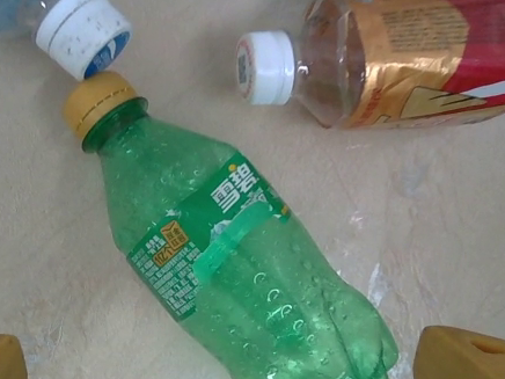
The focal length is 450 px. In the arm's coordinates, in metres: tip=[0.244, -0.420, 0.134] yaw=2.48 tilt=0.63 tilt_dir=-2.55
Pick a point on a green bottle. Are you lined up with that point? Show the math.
Green bottle: pixel (246, 293)
Going straight down, the gripper lands at: (173, 309)
Offset right in the picture ≈ 0.023 m
Offset up in the picture ≈ 0.006 m
Picture right, in the arm's axes = (cos(yaw), sin(yaw)) = (cos(2.48), sin(2.48)) = (-0.789, 0.614)
Picture up, in the arm's axes = (-sin(yaw), cos(yaw)) = (-0.614, -0.789)
Move = offset right · picture right + offset up · picture up = 0.023 · (-0.789, 0.614) + 0.006 · (-0.614, -0.789) = (-0.022, 0.009) m
New position = tip + move = (0.244, -0.420) + (-0.022, 0.009) = (0.222, -0.411) m
Length of the move = √((-0.022)² + 0.009²) = 0.024 m
Lined up (within 0.02 m)? 0.024 ≥ 0.02, so no
